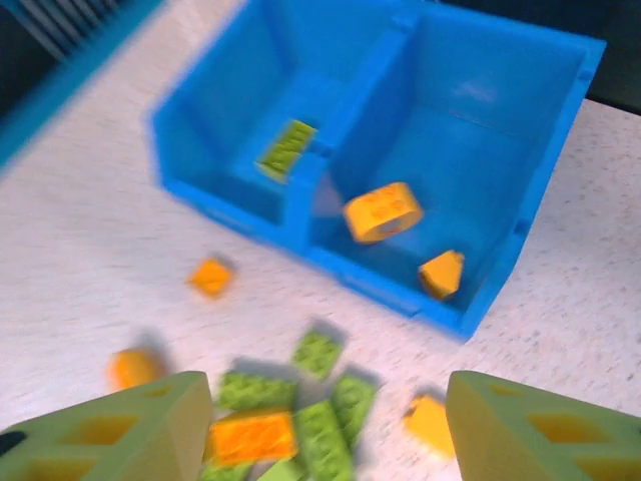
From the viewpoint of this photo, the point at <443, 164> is 393 mm away.
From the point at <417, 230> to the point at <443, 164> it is 77 mm.
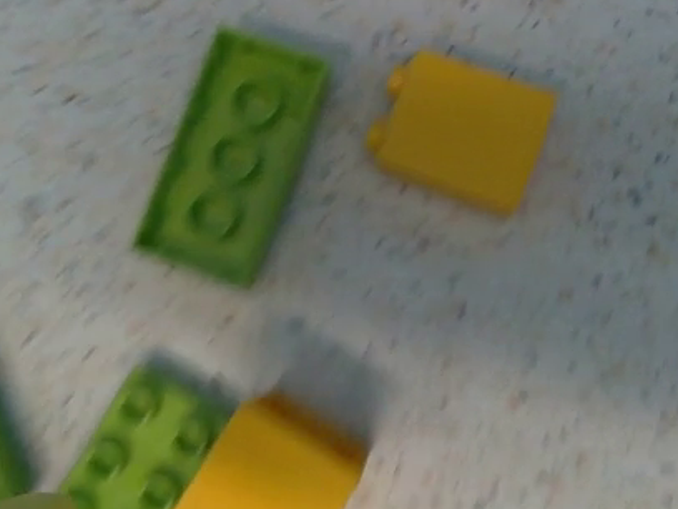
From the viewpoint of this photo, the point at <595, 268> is 171 mm away.
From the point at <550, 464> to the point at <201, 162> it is 122 mm.
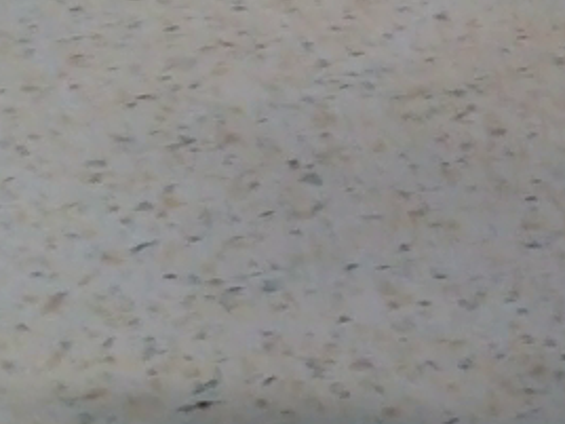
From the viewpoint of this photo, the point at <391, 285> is 199 mm away.
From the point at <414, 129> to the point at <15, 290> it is 112 mm.
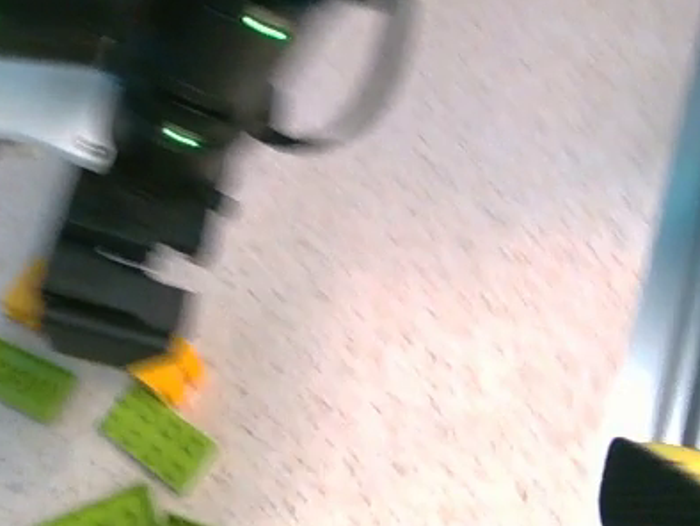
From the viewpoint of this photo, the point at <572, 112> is 498 mm away.
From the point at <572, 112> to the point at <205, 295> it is 284 mm.
